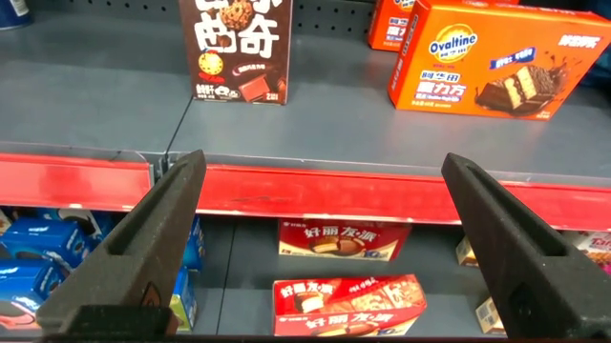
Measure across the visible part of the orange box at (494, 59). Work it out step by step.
Real size ≈ 18.1 cm
Edges: (399, 52), (590, 67)
Size in the image = √((590 − 399)² + (67 − 52)²) = 192 px
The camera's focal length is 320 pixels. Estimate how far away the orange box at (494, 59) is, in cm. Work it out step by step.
Depth = focal length × real size / size in the image = 320 × 18.1 / 192 = 30.2 cm
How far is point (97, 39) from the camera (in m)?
0.383
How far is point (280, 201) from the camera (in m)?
0.260
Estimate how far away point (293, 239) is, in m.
0.629
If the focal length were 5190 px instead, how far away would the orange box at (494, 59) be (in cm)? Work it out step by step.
Depth = focal length × real size / size in the image = 5190 × 18.1 / 192 = 489.3 cm
